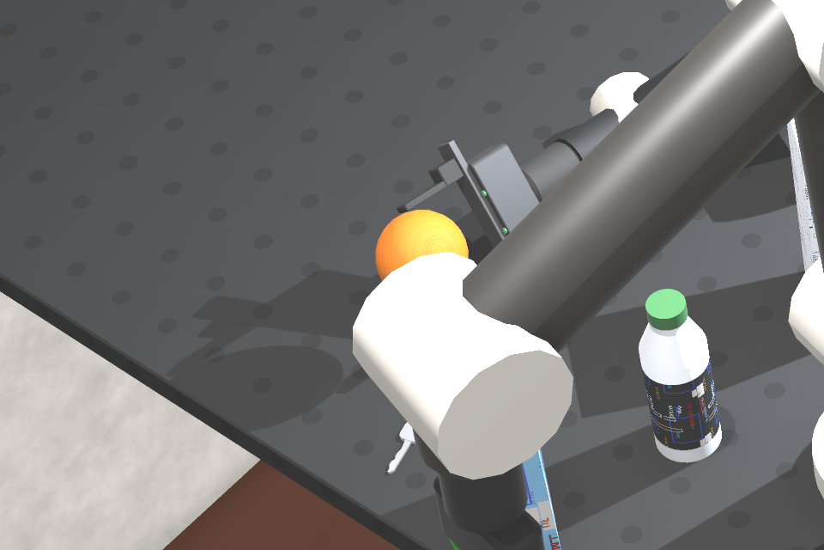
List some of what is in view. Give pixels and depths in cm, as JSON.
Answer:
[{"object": "bottle", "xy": [678, 380], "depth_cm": 223.9}]

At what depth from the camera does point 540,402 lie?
1896 millimetres

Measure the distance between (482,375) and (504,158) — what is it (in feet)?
1.813

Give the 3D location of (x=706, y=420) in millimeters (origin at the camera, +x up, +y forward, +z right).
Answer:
(-111, 2282, 225)

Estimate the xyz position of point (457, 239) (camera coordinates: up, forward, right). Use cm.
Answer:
(2.8, 233.9, 3.5)

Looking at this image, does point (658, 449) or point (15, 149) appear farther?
point (15, 149)

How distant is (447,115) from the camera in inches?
103.24

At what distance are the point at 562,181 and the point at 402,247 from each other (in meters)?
0.432

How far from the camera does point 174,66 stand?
8.961ft

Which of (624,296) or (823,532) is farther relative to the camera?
(624,296)

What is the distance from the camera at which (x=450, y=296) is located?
1.896m

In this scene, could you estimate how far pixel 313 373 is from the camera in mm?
2441

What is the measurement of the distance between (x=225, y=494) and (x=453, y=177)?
132.9cm

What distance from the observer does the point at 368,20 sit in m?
2.727

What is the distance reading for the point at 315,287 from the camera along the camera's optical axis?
250.8 cm

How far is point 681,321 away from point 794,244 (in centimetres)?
26.4

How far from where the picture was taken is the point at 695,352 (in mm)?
2231

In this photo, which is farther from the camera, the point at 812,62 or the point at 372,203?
the point at 372,203
